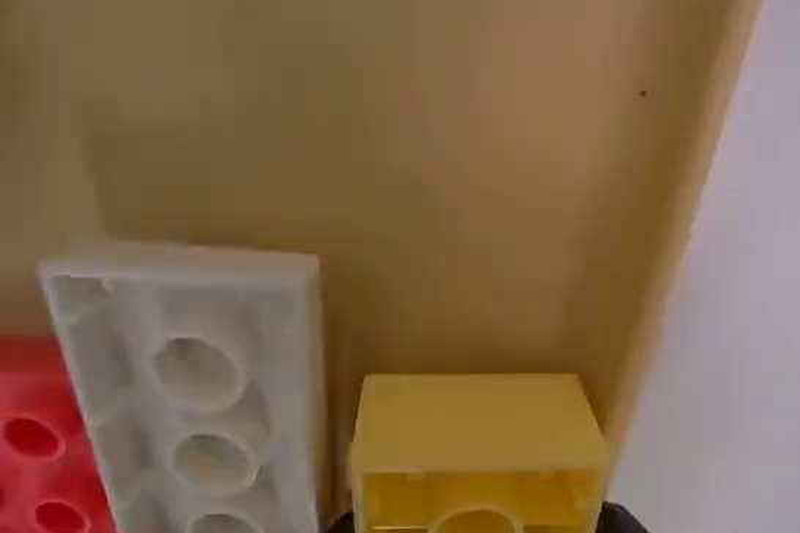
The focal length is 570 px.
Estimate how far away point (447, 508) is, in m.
0.068
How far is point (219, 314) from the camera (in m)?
0.073
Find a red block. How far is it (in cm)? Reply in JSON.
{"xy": [57, 479], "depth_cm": 8.6}
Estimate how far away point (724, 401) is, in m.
0.097
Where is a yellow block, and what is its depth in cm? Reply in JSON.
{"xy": [484, 426], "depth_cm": 7.3}
